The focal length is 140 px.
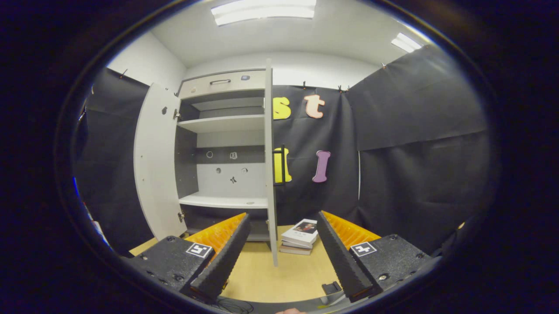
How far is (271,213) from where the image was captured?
350mm

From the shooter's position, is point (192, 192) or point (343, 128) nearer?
point (192, 192)

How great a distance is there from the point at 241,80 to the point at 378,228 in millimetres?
1489

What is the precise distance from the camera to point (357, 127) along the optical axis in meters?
1.07

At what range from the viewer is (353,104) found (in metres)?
1.07

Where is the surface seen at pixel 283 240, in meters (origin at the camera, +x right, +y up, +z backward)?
(0.022, -0.535, -0.698)

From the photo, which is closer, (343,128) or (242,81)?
(242,81)

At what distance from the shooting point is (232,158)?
2.745ft

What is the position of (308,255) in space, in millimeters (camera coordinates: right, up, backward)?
(160, -612, -609)

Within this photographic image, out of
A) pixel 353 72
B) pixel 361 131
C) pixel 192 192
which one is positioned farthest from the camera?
pixel 353 72

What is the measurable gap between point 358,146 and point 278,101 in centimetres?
83.6

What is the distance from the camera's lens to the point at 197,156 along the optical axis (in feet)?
2.65

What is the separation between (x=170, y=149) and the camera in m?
0.51

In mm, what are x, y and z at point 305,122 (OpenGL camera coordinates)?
(214, 362, -1116)

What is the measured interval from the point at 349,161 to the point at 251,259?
43.35 inches

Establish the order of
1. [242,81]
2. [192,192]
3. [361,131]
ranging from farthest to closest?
1. [361,131]
2. [192,192]
3. [242,81]

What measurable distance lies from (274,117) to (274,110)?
0.235 ft

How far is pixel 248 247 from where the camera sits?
2.236ft

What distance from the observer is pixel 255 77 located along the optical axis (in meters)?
0.57

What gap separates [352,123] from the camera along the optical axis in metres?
1.10

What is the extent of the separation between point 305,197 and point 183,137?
101.8cm

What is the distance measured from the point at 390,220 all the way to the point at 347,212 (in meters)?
0.46

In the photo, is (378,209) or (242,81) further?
(378,209)
